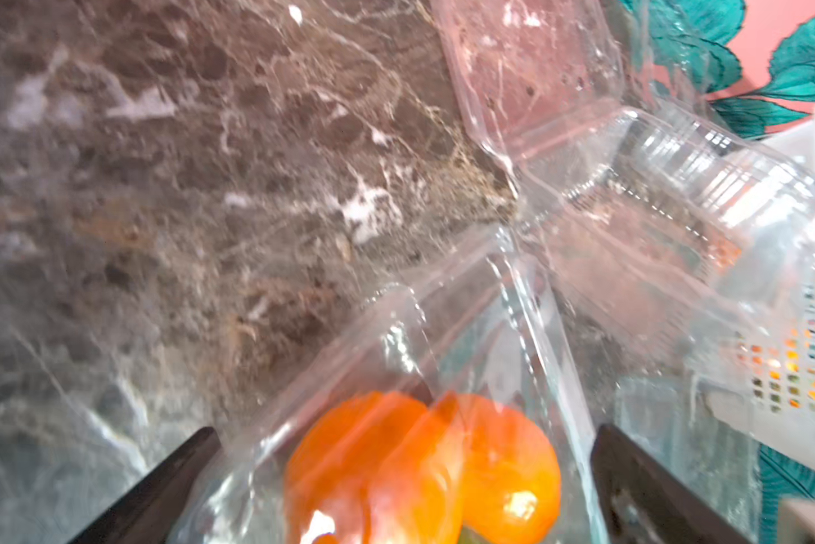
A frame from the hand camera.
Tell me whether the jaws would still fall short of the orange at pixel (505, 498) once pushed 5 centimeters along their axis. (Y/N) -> N.
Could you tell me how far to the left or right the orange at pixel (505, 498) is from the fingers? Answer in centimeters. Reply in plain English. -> To line the gripper up with the orange at pixel (505, 498), it needs to move 3.7 centimeters to the right.
